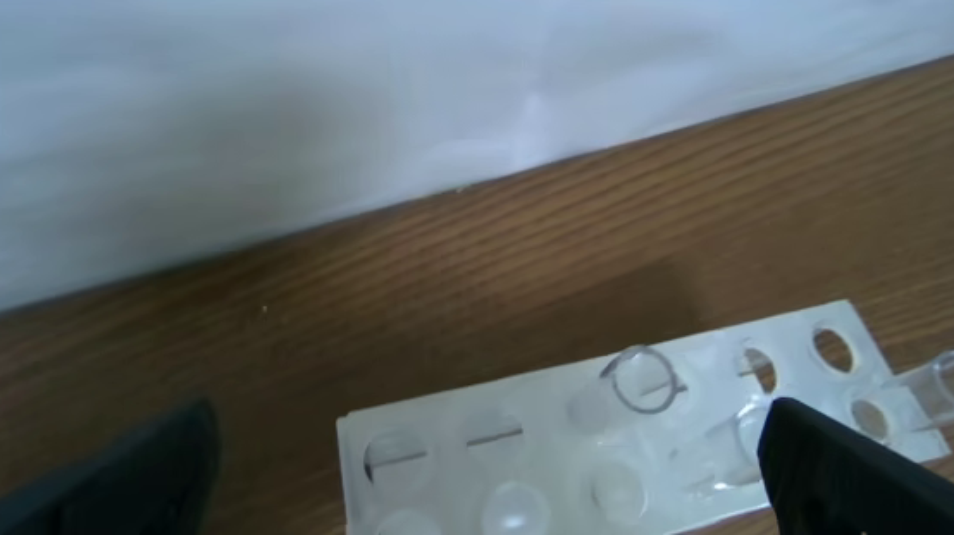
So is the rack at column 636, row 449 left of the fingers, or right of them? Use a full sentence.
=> Horizontally, the rack at column 636, row 449 is offset from the gripper to the right.
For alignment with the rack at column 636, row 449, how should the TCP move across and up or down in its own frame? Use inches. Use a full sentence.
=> Aligning the claw with the rack at column 636, row 449 in the gripper frame takes 1.7 in right and 2.3 in down.
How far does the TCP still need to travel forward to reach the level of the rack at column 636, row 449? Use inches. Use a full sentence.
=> The rack at column 636, row 449 lies ahead of the gripper tips, along the gripper axis, by 2.0 in.
